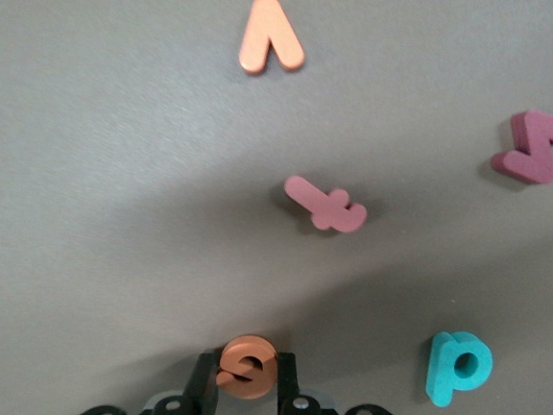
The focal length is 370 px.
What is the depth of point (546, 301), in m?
0.161
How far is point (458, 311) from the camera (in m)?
0.160
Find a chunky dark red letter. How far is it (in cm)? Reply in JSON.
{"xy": [533, 146], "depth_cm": 14.2}
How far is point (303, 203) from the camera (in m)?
0.142
